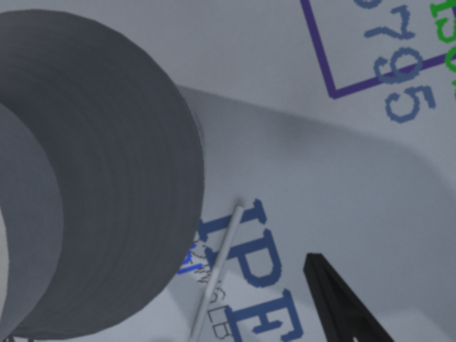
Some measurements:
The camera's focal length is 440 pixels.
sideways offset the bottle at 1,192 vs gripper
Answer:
1 centimeter left
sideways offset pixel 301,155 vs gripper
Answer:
5 centimeters right
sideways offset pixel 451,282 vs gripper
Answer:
11 centimeters right
